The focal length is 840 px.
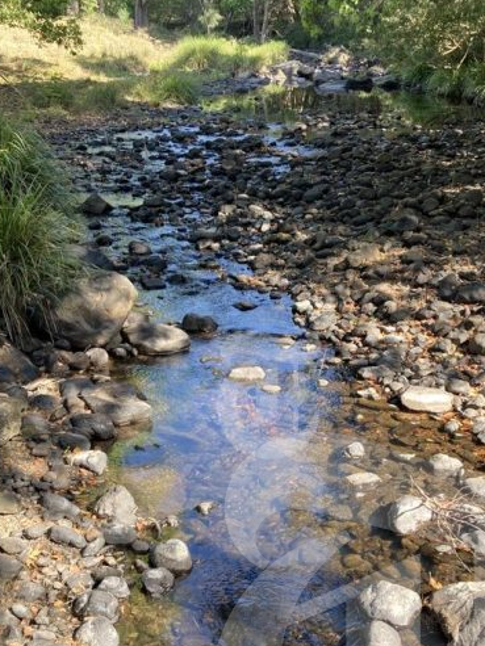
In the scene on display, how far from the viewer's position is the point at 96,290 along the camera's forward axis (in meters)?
6.42

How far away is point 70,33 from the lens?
14.8m

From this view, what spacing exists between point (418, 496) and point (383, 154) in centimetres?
941

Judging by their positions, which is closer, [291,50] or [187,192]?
[187,192]

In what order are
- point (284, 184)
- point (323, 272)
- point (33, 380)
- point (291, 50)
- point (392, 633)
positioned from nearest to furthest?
point (392, 633) → point (33, 380) → point (323, 272) → point (284, 184) → point (291, 50)

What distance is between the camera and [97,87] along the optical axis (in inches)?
853

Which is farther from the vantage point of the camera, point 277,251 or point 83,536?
point 277,251

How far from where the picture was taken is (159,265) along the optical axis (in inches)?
329

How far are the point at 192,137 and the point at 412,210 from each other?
8.10m

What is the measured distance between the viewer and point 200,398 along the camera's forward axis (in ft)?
18.5

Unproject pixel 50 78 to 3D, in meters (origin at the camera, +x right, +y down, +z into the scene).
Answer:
(-5.09, -6.48, 23.11)

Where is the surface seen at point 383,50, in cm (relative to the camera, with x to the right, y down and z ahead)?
(294, -566, 1794)

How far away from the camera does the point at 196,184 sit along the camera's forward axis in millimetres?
11878

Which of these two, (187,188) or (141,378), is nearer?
(141,378)

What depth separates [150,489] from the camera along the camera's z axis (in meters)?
4.48

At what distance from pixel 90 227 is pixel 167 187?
2467mm

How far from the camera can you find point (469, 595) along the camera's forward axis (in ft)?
11.3

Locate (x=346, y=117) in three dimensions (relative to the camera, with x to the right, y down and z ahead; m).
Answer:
(2.27, -4.46, 18.66)

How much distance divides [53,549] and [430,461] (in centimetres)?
208

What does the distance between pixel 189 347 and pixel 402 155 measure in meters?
7.22

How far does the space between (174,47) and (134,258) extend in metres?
27.1

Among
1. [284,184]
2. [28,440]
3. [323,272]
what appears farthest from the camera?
[284,184]

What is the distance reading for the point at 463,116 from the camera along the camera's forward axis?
17041 mm
